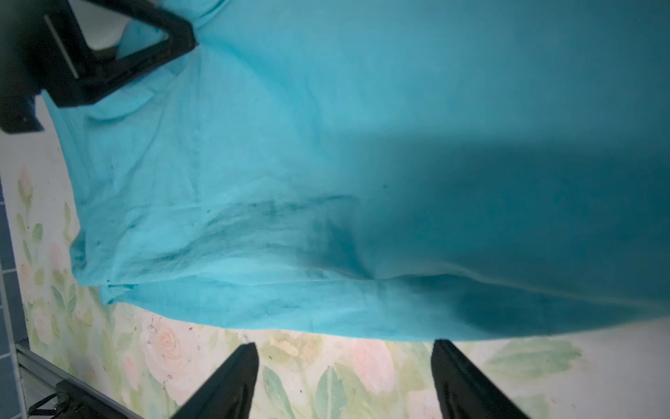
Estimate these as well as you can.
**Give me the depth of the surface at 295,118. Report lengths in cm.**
15.7 cm

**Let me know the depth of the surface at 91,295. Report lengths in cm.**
32.4 cm

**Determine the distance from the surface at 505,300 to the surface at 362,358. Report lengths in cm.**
9.8 cm

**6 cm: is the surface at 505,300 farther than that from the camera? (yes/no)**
yes

